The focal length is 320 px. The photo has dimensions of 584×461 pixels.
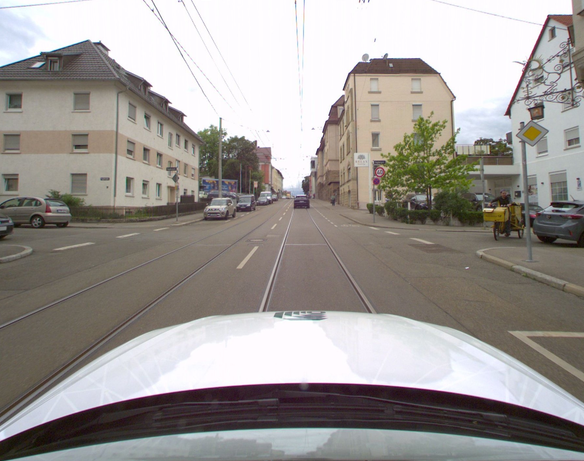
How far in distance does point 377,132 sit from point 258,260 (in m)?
30.5

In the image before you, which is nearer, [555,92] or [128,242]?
[555,92]

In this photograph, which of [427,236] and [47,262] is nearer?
[47,262]

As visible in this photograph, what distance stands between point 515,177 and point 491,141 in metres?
30.0

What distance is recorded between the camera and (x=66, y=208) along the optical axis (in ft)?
53.0

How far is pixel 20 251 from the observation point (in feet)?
27.4

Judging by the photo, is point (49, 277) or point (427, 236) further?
point (427, 236)

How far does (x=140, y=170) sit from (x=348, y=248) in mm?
22338

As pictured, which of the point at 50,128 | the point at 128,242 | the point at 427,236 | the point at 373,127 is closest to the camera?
the point at 128,242

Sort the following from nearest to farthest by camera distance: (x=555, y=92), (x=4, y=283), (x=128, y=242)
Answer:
(x=4, y=283)
(x=555, y=92)
(x=128, y=242)

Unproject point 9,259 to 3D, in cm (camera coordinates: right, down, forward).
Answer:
(-655, 62, 758)

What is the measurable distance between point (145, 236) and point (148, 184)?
54.2ft

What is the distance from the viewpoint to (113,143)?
2179 cm

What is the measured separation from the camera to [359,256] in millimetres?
7841

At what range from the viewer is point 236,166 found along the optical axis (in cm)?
6784

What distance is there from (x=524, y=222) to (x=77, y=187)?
2578 centimetres

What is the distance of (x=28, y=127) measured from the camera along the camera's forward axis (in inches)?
853

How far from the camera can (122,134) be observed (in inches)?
897

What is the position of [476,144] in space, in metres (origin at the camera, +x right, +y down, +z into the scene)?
(20.24, -9.34, 33.58)

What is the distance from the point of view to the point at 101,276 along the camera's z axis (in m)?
6.30

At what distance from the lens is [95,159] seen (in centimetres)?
2169

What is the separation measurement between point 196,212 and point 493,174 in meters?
26.1

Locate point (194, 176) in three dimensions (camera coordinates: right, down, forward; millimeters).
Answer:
(-12184, -6732, 39347)
